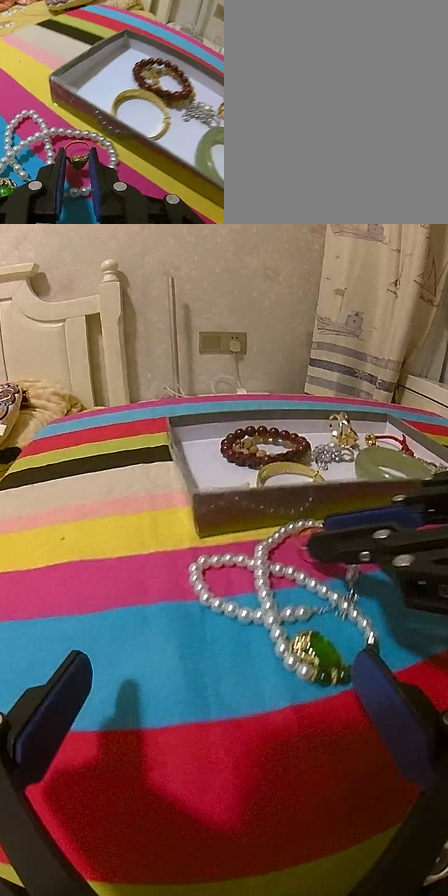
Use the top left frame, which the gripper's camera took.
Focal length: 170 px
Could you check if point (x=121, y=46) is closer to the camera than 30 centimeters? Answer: yes
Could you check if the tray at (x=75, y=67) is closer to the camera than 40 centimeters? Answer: yes
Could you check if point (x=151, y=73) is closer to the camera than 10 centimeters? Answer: no
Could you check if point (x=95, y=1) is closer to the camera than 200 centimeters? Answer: yes
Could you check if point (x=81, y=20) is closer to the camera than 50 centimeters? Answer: yes
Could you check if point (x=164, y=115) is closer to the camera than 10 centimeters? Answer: no
